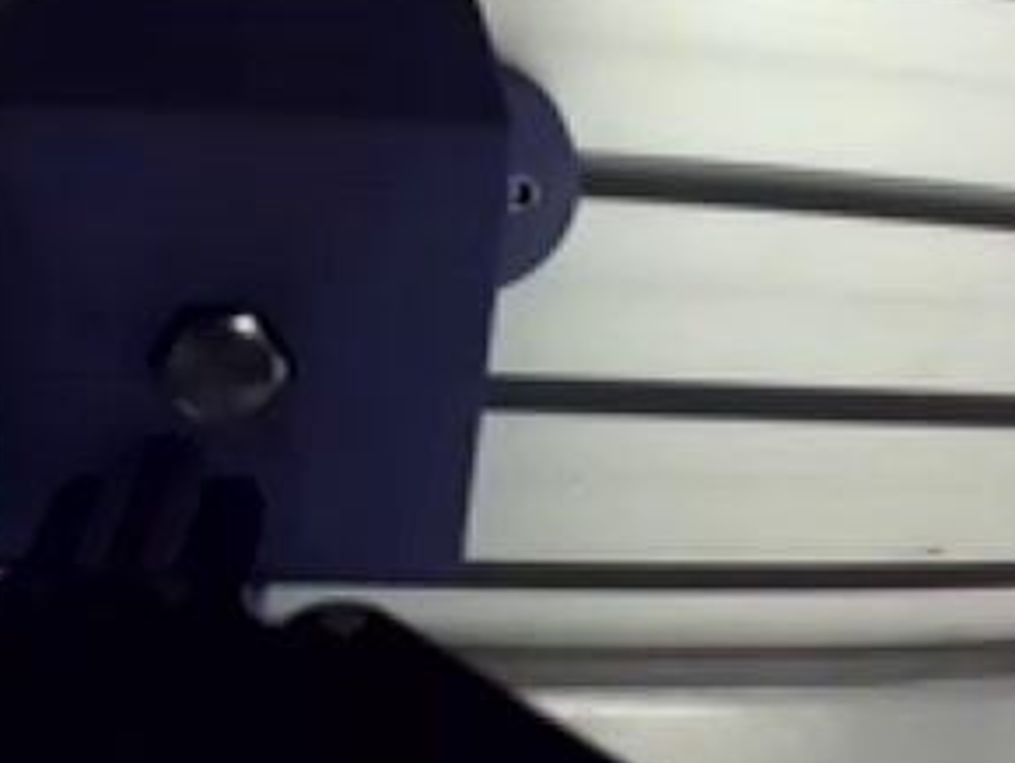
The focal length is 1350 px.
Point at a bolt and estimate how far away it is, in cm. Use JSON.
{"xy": [222, 365], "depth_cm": 18.4}
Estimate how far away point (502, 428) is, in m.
0.282
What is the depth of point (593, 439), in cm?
28.5
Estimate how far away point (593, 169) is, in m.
0.257
